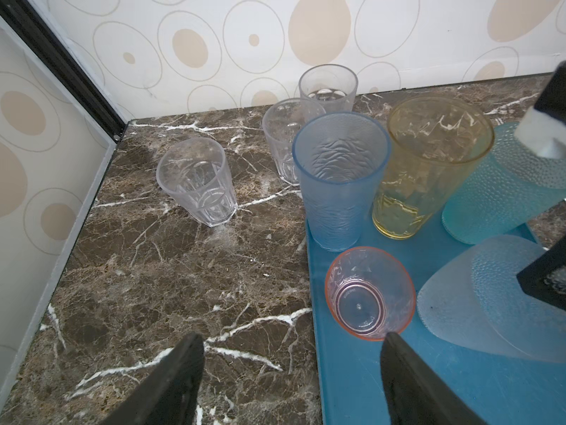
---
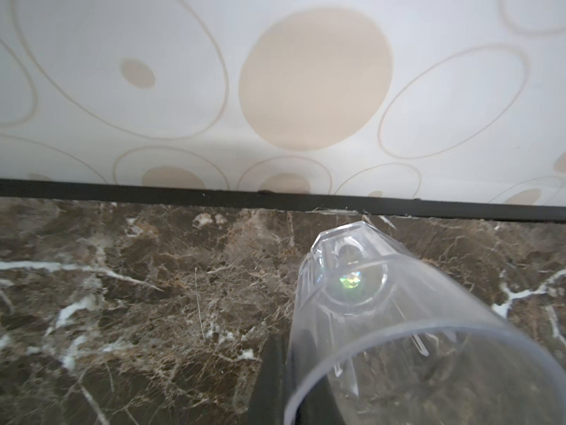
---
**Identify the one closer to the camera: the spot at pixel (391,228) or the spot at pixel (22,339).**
The spot at pixel (22,339), by the look of it.

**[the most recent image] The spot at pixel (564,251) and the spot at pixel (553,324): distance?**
That's roughly 100 mm.

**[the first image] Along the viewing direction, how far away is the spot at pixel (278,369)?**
I'd say 253 mm.

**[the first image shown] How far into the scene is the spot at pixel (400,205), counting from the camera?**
Around 238 mm.

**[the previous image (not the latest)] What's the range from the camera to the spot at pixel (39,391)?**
Maybe 272 mm.

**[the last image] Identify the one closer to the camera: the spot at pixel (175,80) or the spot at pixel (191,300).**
It's the spot at pixel (175,80).

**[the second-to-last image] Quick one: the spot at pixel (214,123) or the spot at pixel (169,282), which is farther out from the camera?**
The more distant is the spot at pixel (214,123).

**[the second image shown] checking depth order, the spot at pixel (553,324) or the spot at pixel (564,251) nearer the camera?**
That would be the spot at pixel (553,324).

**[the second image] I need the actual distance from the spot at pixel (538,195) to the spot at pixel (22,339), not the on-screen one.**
Close to 558 mm.

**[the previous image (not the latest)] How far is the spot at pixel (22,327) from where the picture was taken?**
The depth is 347 mm.

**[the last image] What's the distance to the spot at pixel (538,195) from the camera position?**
Roughly 316 mm.

